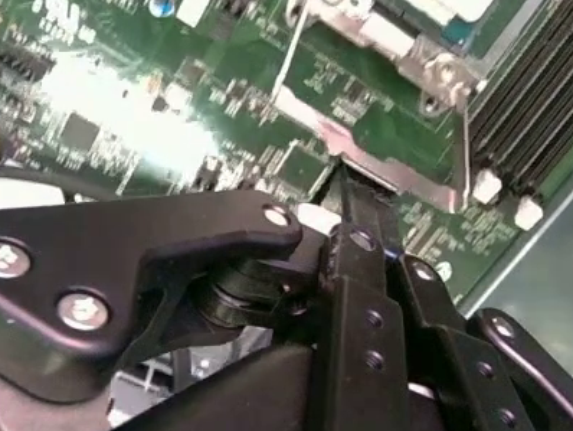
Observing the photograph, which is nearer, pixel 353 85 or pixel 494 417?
pixel 494 417

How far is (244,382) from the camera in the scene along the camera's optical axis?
0.079 meters

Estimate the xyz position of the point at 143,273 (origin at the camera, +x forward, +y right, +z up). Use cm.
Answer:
(8.6, -2.1, -0.9)

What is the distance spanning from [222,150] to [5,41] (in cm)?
7.9

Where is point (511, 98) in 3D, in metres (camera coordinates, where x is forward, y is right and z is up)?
(0.201, 0.081, 0.042)

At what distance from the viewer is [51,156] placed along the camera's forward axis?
0.688 feet

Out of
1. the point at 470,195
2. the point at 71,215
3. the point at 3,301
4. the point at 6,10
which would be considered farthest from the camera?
the point at 470,195

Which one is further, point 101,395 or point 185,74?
point 185,74

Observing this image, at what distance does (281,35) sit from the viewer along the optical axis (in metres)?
0.194

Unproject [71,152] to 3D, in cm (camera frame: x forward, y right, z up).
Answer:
(20.9, -7.7, 2.3)

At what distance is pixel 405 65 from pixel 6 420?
0.166 m

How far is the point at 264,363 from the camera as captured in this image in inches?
3.33

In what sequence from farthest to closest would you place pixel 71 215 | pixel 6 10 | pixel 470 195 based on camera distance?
pixel 470 195, pixel 6 10, pixel 71 215

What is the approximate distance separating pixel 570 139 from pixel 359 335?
15.9 centimetres

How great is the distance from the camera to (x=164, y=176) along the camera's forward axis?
21.4 cm

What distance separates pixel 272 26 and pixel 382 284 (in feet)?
0.368

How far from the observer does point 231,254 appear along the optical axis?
4.27 inches

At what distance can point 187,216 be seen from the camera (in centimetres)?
10.2

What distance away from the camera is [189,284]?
0.371ft

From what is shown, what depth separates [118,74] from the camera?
0.651ft

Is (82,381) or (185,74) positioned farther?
(185,74)

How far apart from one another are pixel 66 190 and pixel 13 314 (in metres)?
0.147

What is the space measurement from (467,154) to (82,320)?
0.167m
